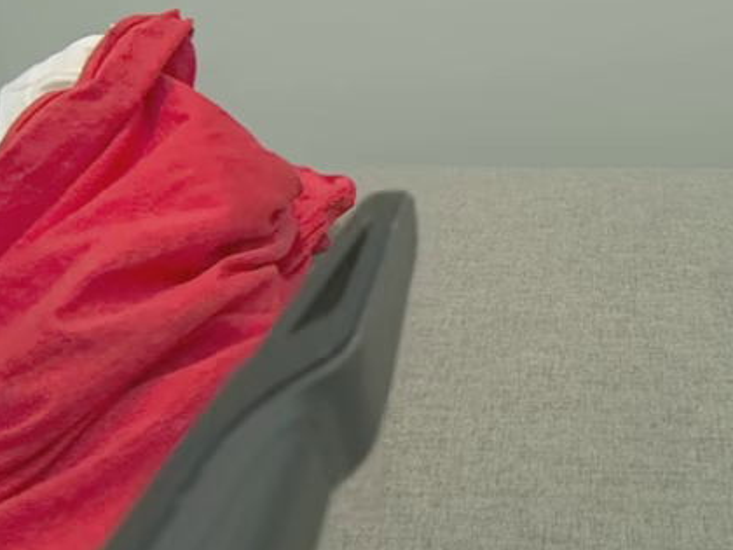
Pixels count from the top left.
How much farther from the camera is the spot at pixel x=229, y=25 than the spot at pixel x=648, y=432? Answer in a sentence.
Answer:
The spot at pixel x=229, y=25 sits deeper in the scene than the spot at pixel x=648, y=432, by 20.0 inches.
What's the camera's distance to the spot at pixel x=604, y=241? Answer in a sentence.
Answer:
The z-distance from the camera to the spot at pixel x=604, y=241 is 15.4 inches.
distance camera the spot at pixel x=451, y=486
Tell me briefly.
Answer:
The spot at pixel x=451, y=486 sits 11.3 inches from the camera.
Estimate how far from the lens the spot at pixel x=491, y=18 is. Answer in a sentence.
Answer:
In this image, the depth of the spot at pixel x=491, y=18 is roughly 28.5 inches.
Depth to the spot at pixel x=526, y=491, please. Answer in a sentence.
Answer:
The camera sees the spot at pixel x=526, y=491 at a depth of 11.0 inches.
How far does the spot at pixel x=482, y=430 lie from the point of view of this shot? Tell me briefly.
Answer:
The spot at pixel x=482, y=430 sits 12.0 inches from the camera.
